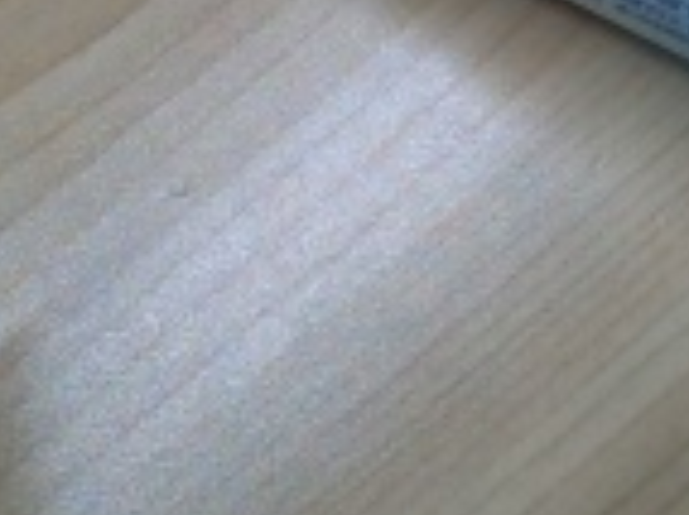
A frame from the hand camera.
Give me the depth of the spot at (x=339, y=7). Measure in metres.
0.148 meters.
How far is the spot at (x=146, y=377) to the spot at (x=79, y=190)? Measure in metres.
0.026 meters.
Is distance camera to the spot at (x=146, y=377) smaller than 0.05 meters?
No.
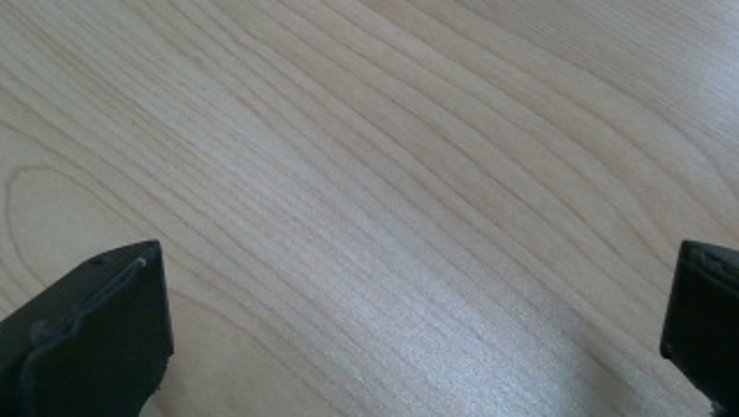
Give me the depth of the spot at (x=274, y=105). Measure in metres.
0.144 meters.
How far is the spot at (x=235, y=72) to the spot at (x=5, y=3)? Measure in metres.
0.086 meters.
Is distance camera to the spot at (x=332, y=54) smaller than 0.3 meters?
Yes.
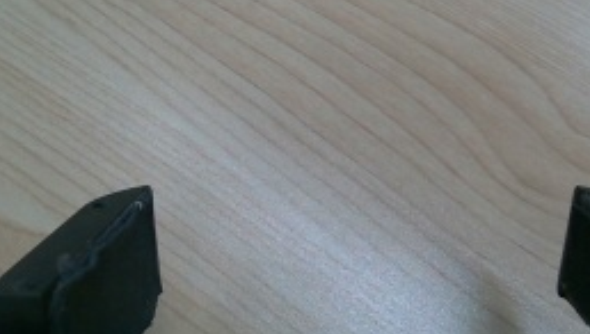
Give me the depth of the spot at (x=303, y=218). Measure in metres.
0.126 meters.
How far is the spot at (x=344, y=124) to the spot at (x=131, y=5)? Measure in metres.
0.082 meters.
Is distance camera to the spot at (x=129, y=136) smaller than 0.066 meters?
No.
